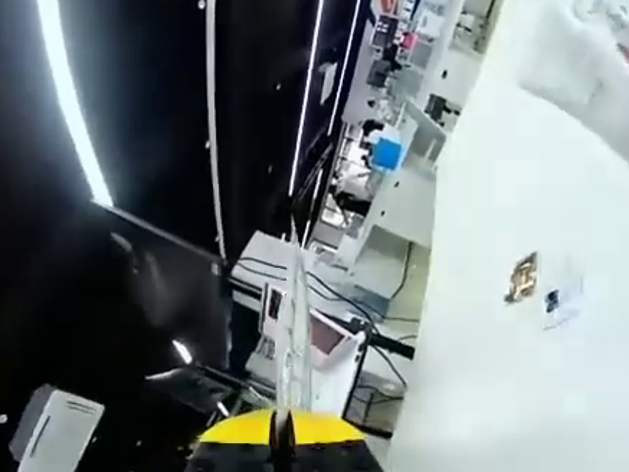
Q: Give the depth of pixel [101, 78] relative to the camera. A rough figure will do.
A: Its depth is about 1.5 metres.
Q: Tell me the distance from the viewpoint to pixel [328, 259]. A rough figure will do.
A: It's roughly 4.2 metres from the lens.
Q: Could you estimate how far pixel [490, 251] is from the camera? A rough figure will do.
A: Approximately 0.5 metres.
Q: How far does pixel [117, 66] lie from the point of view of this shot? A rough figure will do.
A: Somewhere near 1.6 metres.
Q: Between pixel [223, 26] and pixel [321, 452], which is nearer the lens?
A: Pixel [321, 452] is in front.
